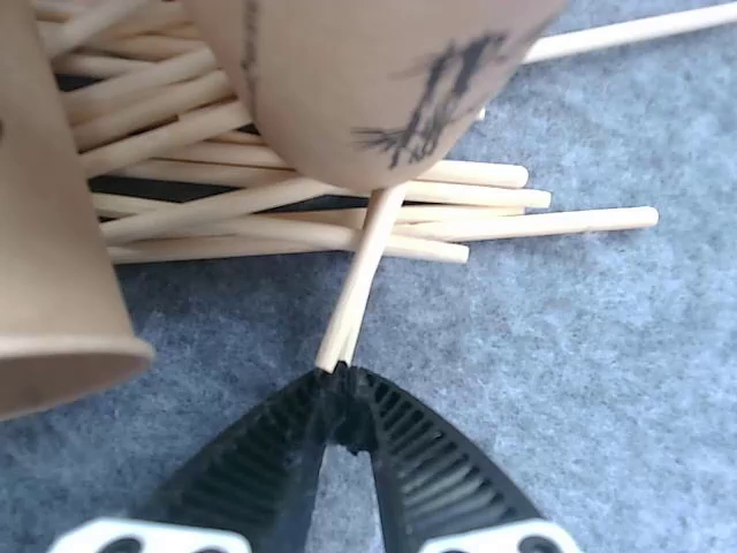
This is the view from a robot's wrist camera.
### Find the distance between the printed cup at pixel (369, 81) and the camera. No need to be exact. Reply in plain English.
The printed cup at pixel (369, 81) has a depth from the camera of 0.07 metres.

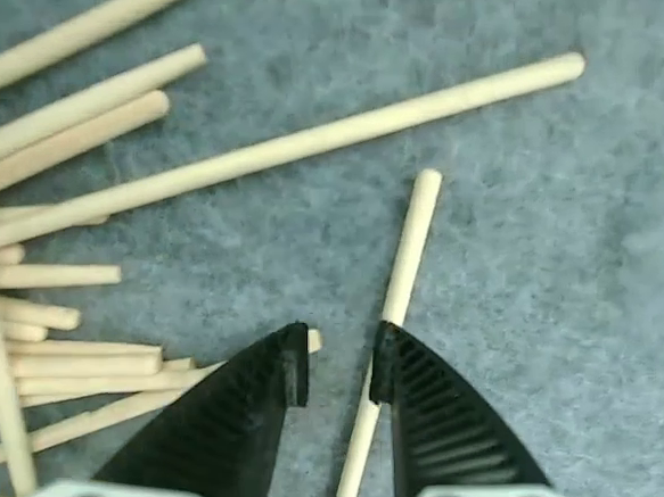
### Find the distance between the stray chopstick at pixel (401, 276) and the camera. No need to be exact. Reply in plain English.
The stray chopstick at pixel (401, 276) has a depth from the camera of 0.13 metres.

